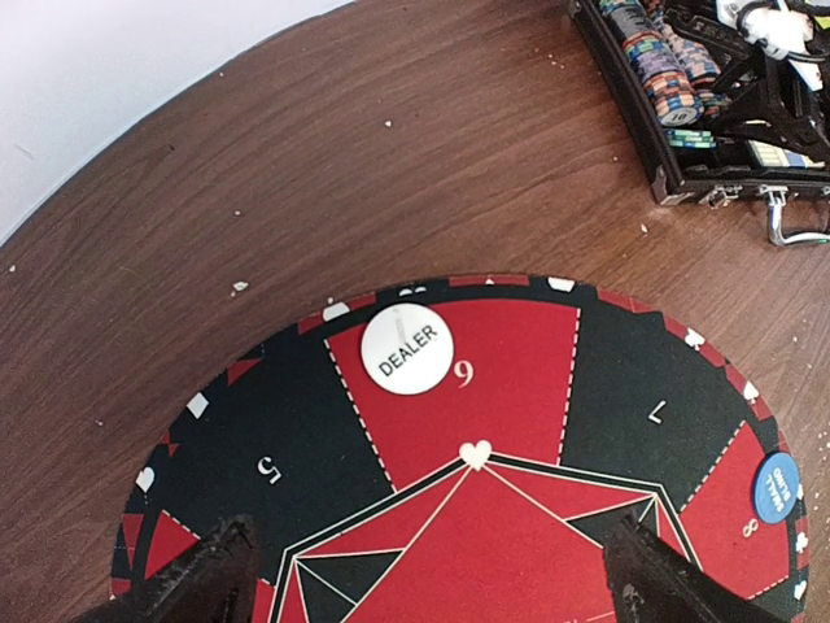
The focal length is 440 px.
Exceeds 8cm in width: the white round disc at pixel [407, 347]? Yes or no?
No.
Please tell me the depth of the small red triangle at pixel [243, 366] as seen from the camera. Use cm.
22.3cm.
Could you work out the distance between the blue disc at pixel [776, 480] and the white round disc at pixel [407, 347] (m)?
0.262m.
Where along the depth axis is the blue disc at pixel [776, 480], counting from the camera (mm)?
217mm.
